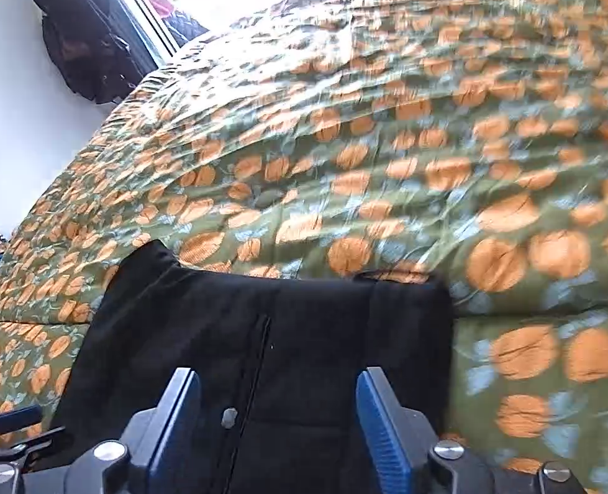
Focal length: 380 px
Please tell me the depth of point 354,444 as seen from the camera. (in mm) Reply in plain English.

194 mm from the camera.

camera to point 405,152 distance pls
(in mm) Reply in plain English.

Roughly 399 mm from the viewpoint.

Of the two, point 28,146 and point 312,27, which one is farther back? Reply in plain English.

It would be point 28,146.

